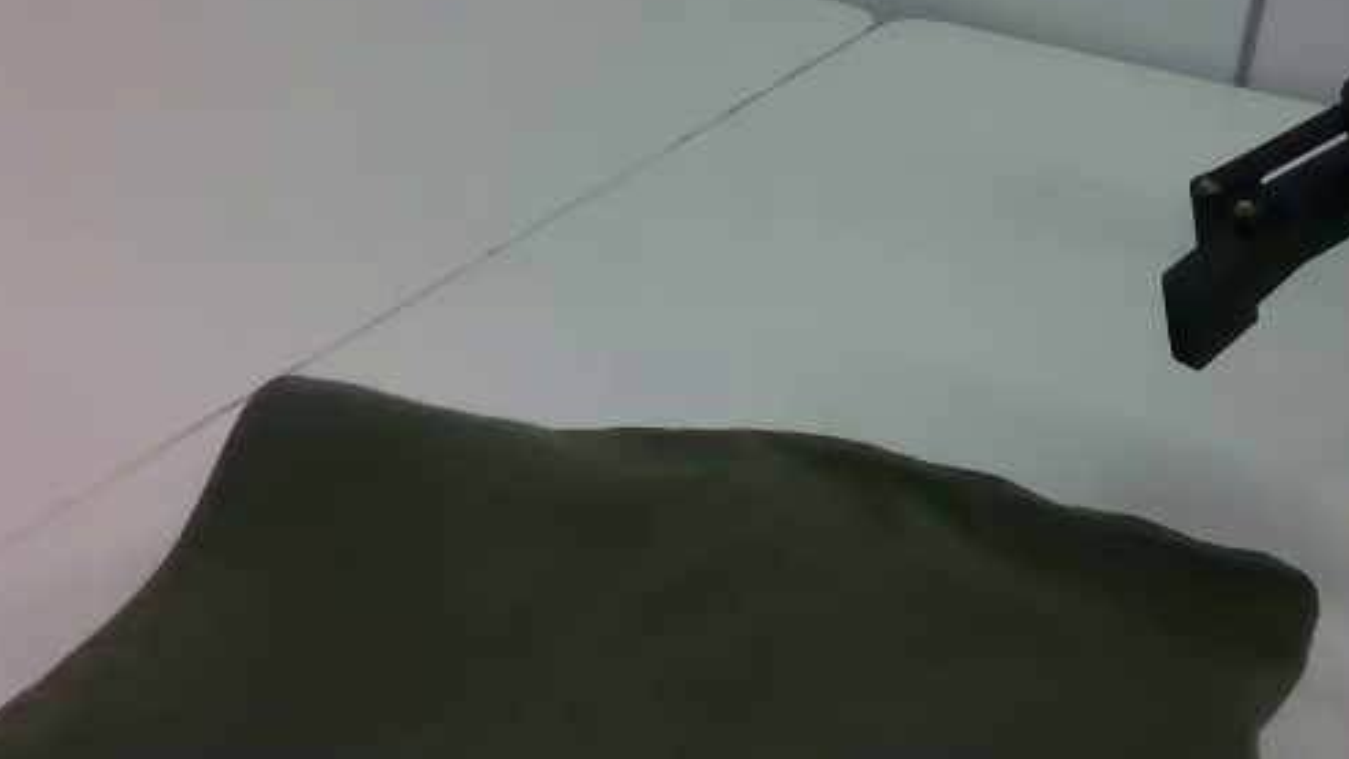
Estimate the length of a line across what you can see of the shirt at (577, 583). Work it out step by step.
Physical span ≈ 26.9 cm
Edges: (146, 583), (1309, 583)
Span in the image = 1309 − 146 = 1163 px
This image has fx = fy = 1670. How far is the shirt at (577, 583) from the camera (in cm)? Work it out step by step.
Distance = focal length × physical span ÷ span in the image = 1670 × 26.9 ÷ 1163 = 38.6 cm
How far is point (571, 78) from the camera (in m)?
0.720
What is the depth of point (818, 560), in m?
0.409
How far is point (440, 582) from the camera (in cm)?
39.4
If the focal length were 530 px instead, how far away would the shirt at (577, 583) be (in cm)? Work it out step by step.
Distance = focal length × physical span ÷ span in the image = 530 × 26.9 ÷ 1163 = 12.3 cm
